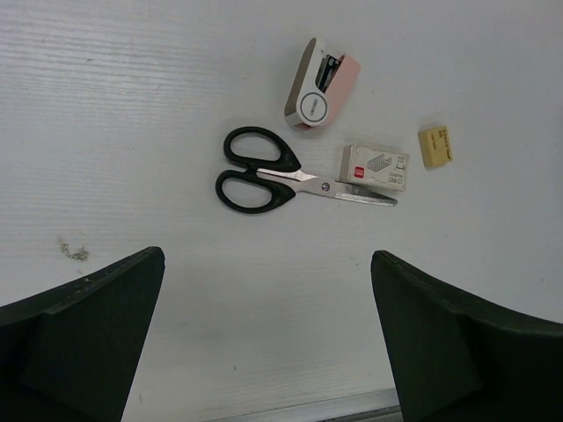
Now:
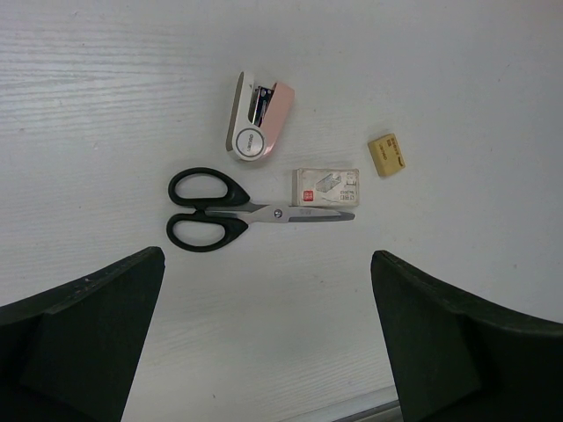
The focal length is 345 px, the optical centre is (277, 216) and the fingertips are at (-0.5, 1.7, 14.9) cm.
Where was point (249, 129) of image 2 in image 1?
[314, 94]
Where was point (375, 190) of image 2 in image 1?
[419, 179]
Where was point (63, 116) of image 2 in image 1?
[132, 53]
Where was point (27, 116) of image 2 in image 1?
[97, 48]
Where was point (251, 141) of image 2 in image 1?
[315, 106]
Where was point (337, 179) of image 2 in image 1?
[388, 161]
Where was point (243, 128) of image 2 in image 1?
[309, 92]
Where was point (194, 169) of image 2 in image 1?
[252, 127]
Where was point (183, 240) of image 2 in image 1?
[230, 198]
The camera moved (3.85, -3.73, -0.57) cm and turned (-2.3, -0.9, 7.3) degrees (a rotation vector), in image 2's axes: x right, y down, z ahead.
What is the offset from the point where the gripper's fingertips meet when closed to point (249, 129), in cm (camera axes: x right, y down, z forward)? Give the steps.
In image 1: (314, 94)
Lens distortion: small
Corrected for the turn = (314, 94) rotated by (2.3, 0.9, -7.3) degrees = (303, 74)
Disparity in y = 74 - 129 = -55 px
Pixels from centre = 74 - 216 = -142 px
Depth = (focal length · move down - pixels from centre · move ahead) / disparity = (345 · (-3.73) - (-142) · (-0.57)) / (-55) = (-1286.85 - 80.94) / (-55) = -1367.79 / (-55) = 24.9 cm
Right of the camera = (x - centre x) · depth / focal length = (249 - 277) · 24.9 / 345 = -2.0 cm
Down from the camera = (y - centre y) · depth / focal length = (129 - 216) · 24.9 / 345 = -6.3 cm
Offset = (right, down, depth) - fingertips = (-2.0, -6.3, 24.9) - (-0.5, 1.7, 14.9) = (-1.5, -8.0, 10.0) cm
If I closed now, would that point be between the fingertips? no
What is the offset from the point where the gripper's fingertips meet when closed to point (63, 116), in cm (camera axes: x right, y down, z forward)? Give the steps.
In image 1: (132, 53)
Lens distortion: small
Corrected for the turn = (132, 53) rotated by (2.3, 0.9, -7.3) degrees = (115, 57)
Disparity in y = 57 - 116 = -59 px
Pixels from centre = 57 - 216 = -159 px
Depth = (focal length · move down - pixels from centre · move ahead) / disparity = (345 · (-3.73) - (-159) · (-0.57)) / (-59) = (-1286.85 - 90.63) / (-59) = -1377.48 / (-59) = 23.3 cm
Right of the camera ≈ -14.6 cm
Down from the camera ≈ -6.9 cm
Offset = (right, down, depth) - fingertips = (-14.6, -6.9, 23.3) - (-0.5, 1.7, 14.9) = (-14.1, -8.6, 8.4) cm
If I closed now, would that point be between the fingertips? no
